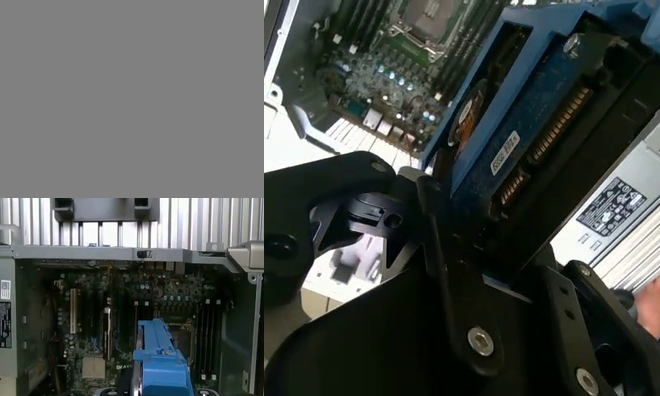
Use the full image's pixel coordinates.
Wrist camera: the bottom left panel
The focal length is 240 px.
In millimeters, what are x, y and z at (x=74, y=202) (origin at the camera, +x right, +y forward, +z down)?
(-112, 471, -185)

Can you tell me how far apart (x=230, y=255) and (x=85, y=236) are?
0.29 m

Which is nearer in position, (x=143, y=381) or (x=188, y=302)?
(x=143, y=381)

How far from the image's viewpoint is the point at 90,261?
334mm

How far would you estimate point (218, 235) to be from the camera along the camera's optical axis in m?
0.48

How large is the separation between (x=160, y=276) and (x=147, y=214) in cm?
12.5

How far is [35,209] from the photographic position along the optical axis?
0.48 meters

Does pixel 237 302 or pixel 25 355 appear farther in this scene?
pixel 237 302

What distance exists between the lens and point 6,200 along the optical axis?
48.1 cm

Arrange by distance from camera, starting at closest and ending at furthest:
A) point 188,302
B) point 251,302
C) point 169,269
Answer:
point 251,302, point 169,269, point 188,302

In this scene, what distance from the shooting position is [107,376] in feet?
1.56

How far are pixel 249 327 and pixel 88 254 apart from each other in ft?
0.81

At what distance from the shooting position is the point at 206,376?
18.32 inches

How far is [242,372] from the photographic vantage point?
0.37m

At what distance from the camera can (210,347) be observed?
0.47m

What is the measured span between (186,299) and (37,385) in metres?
0.31

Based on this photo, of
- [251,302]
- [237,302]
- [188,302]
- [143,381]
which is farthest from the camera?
[188,302]

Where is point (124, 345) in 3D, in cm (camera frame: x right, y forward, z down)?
(-1.4, 47.2, 9.6)

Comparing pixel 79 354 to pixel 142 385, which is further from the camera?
pixel 79 354

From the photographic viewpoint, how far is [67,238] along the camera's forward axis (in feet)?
1.58

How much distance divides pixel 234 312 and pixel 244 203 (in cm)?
22.5

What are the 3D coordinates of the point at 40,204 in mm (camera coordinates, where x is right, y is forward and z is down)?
(-184, 481, -185)

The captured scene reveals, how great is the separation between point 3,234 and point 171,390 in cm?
50.5
